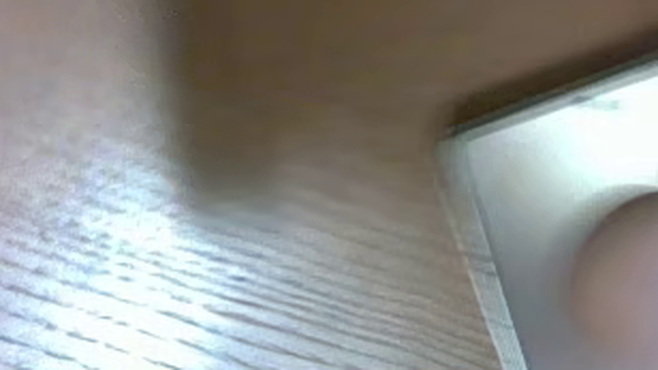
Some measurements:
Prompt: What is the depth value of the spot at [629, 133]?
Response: 152 millimetres

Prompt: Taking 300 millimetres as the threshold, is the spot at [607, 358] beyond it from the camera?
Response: no

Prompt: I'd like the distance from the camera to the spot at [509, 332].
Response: 171 millimetres

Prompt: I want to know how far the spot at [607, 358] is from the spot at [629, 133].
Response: 62 millimetres

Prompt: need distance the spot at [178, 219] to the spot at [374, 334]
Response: 53 millimetres

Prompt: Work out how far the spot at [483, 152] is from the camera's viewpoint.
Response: 153 millimetres

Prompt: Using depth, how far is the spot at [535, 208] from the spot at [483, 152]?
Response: 19 millimetres

